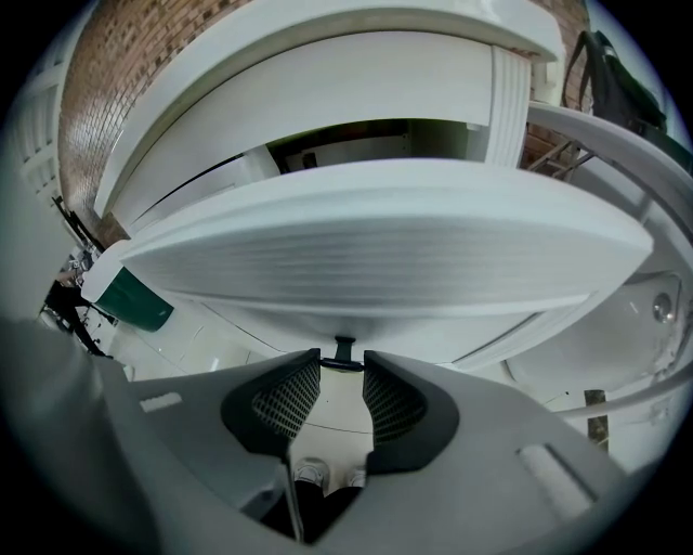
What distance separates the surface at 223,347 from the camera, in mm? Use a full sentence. Along the camera's viewing axis, the surface at 223,347 is 678 millimeters out.
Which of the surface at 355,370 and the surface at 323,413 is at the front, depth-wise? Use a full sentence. Between the surface at 355,370 and the surface at 323,413, the one more in the foreground is the surface at 355,370.
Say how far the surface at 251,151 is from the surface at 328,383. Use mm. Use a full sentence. The distance separating the surface at 251,151 and the surface at 328,383 is roughly 681 millimeters.
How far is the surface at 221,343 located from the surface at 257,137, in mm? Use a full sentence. A string stretched from the surface at 221,343 to the surface at 257,137 would measure 934 millimeters.
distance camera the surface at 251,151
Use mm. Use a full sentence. Seen from the camera, the surface at 251,151 lies at a depth of 174 millimeters.
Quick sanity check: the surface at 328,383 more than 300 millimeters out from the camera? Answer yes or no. yes
